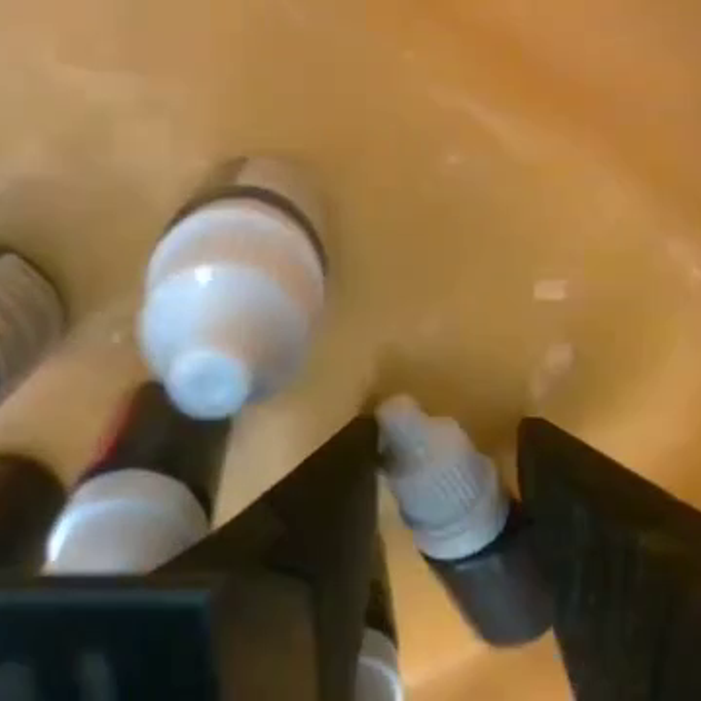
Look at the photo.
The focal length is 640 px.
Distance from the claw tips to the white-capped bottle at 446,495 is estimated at 1.7 centimeters.
